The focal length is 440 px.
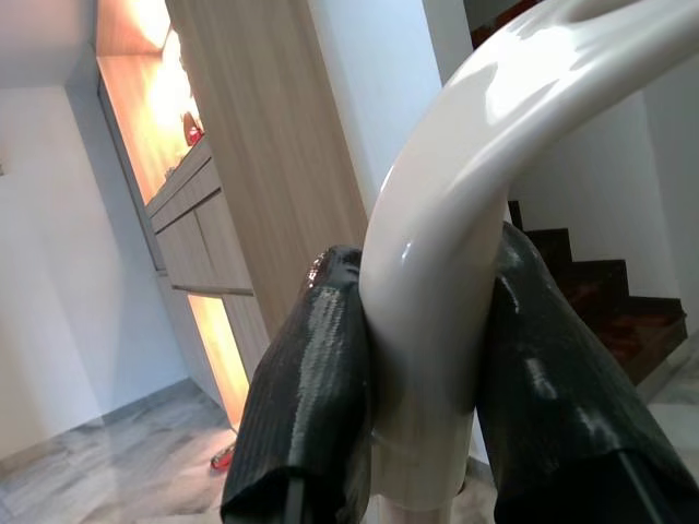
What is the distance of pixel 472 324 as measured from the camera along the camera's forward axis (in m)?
0.067

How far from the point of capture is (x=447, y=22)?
98.4cm

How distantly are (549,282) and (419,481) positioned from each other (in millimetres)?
46

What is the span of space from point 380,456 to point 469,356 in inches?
1.09

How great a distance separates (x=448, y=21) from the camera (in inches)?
38.80

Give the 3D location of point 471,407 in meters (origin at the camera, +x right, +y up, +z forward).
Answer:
(0.022, -0.027, 0.078)

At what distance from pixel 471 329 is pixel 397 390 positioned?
16mm

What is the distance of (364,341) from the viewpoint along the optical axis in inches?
2.63

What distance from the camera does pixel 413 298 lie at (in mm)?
64

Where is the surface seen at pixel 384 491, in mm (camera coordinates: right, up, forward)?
(7, -46, 84)

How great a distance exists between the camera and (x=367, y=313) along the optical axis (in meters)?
0.070

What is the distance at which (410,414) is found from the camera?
0.246 ft

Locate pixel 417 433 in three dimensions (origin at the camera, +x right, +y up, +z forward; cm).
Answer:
(1.2, -3.2, 7.8)

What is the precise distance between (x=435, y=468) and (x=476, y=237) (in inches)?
1.98

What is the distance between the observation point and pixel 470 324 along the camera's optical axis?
2.65 inches

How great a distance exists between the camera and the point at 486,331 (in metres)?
0.071

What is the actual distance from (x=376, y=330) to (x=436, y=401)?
0.056ft
